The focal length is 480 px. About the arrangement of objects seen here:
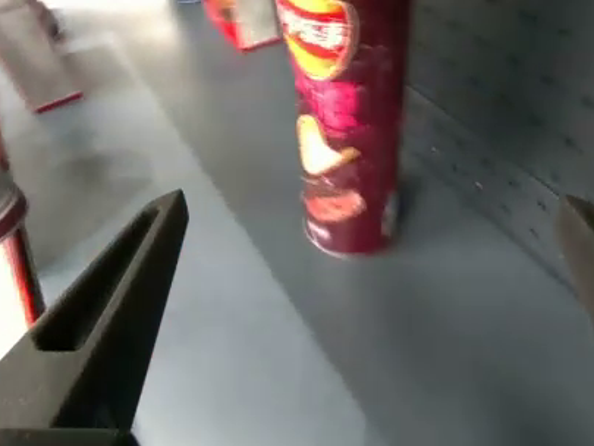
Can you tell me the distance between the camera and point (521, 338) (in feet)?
0.953

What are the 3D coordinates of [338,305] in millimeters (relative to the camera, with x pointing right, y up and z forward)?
(28, -56, 322)

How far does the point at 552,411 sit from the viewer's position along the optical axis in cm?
25.9

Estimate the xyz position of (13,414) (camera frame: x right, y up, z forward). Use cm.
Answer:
(-3.9, -2.7, 7.0)

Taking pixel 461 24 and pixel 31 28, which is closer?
pixel 461 24

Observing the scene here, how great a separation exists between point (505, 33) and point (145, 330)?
258mm

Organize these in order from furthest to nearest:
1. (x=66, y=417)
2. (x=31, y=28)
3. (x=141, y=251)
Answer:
(x=31, y=28) > (x=141, y=251) > (x=66, y=417)

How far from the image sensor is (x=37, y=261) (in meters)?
0.370

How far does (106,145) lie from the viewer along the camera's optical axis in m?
0.460

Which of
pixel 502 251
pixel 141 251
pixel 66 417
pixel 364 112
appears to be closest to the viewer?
pixel 66 417

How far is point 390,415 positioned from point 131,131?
352 mm

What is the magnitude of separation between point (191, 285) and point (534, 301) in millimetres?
234

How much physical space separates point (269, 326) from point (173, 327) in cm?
6.3

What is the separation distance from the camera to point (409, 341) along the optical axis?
0.299 m

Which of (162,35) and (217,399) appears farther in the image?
(162,35)

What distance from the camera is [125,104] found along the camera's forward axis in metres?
0.502

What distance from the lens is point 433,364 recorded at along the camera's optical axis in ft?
0.940

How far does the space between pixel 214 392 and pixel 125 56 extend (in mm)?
424

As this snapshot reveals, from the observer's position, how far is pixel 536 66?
25.6 centimetres

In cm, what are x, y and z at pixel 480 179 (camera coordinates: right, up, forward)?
(13.5, 3.2, 34.3)

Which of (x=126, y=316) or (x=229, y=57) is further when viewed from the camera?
(x=229, y=57)

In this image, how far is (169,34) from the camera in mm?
588

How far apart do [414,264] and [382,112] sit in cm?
12.8
